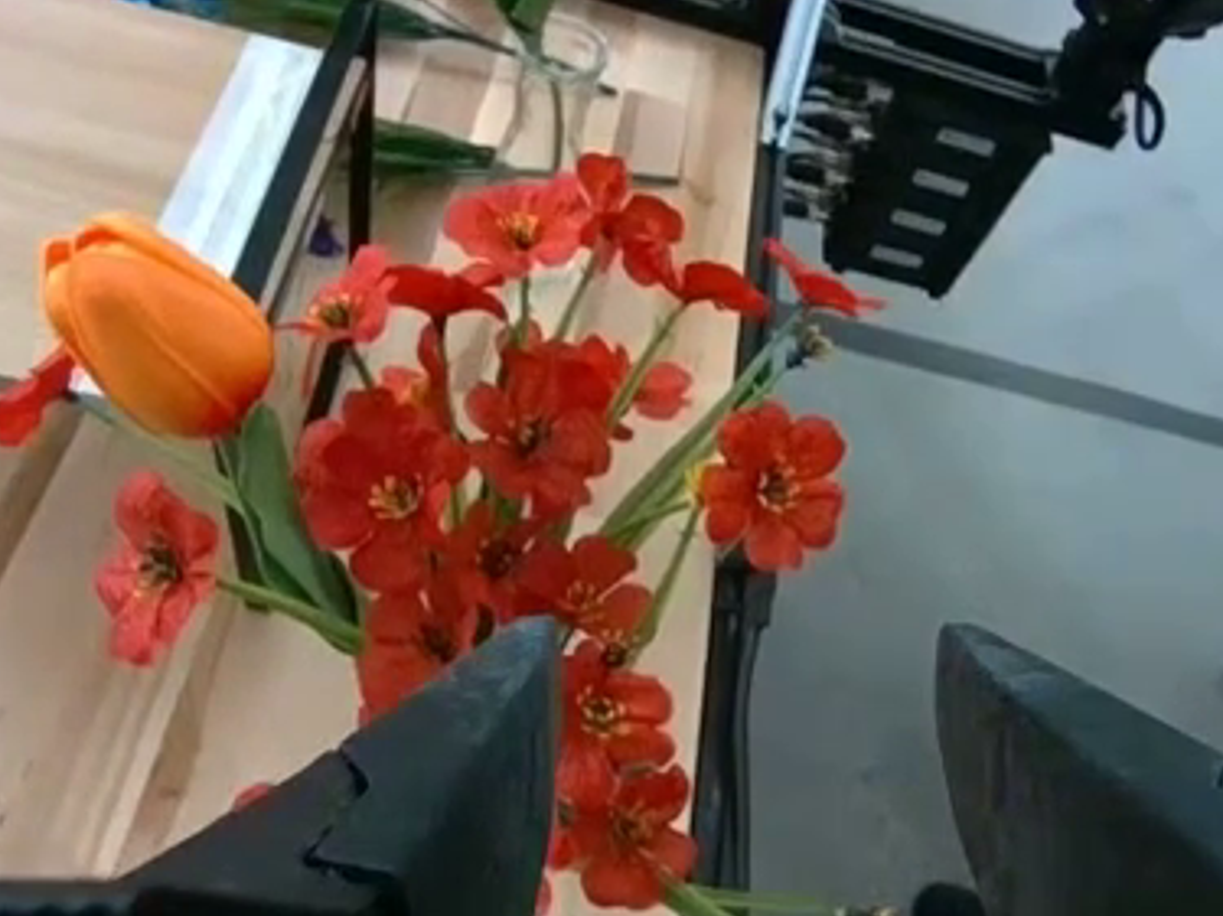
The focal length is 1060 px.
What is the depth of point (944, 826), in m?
1.391
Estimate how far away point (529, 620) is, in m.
0.109
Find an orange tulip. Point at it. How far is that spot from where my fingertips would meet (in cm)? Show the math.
Where the fingertips would meet: at (764, 678), depth ≈ 11.0 cm
Orange tulip: at (161, 327), depth ≈ 18.9 cm
Forward = object depth - fingertip depth = 18.9 - 11.0 = 7.9 cm
Right of the fingertips ≈ -10.1 cm
Down from the fingertips ≈ -4.9 cm
Straight-line distance = sqrt(forward^2 + right^2 + down^2) = sqrt(7.9^2 + (-10.1)^2 + (-4.9)^2) = 13.7 cm
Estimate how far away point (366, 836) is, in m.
0.062
